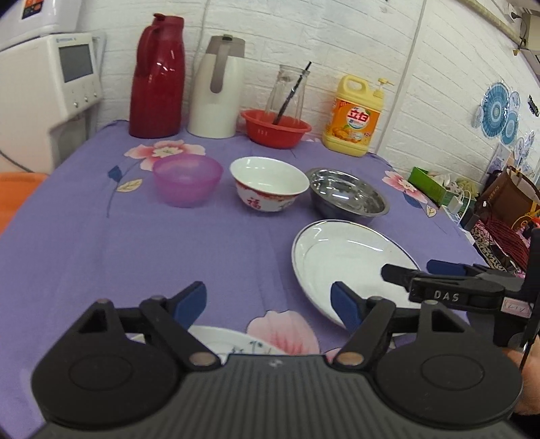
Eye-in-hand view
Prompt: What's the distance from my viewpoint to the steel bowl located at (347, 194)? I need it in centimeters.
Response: Depth: 42.5 centimetres.

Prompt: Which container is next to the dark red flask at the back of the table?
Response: The white flask with a grey top

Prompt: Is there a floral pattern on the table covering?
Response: Yes, there is.

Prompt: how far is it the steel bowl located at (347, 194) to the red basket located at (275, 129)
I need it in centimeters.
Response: It comes to 24.7 centimetres.

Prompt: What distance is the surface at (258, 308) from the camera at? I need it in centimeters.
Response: Estimated at 23.0 centimetres.

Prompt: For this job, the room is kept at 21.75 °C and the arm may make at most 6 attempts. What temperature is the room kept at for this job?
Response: The room is kept at 21.75 °C.

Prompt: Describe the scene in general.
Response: A table with a purple flowered cover holds white plates, several bowls and a row of containers along the back. Behind it is a white brick wall, and part of a white appliance shows on the left. Black gripper parts reach in from the bottom and right edges.

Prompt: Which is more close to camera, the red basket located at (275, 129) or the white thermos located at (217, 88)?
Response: The white thermos is nearer.

